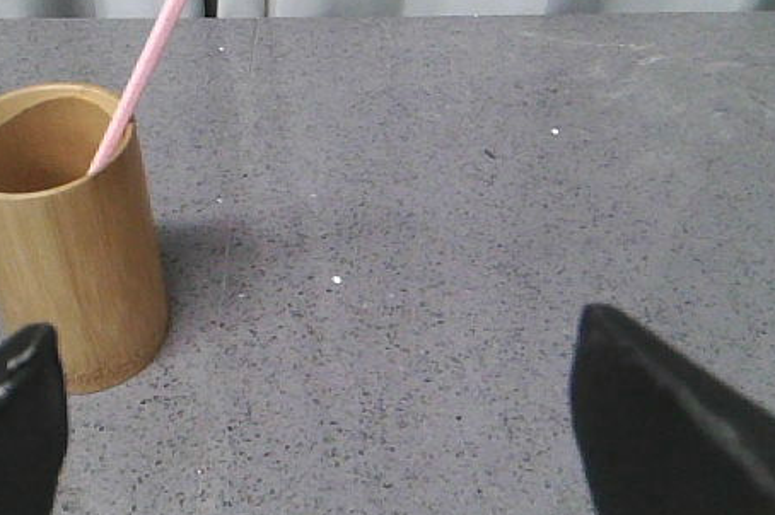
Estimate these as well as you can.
How far does the hand need to go straight ahead to be even with the bamboo cup at pixel column 65, row 243?
About 214 mm.
side-to-side offset of the bamboo cup at pixel column 65, row 243 from fingertips
106 mm to the left, approximately.
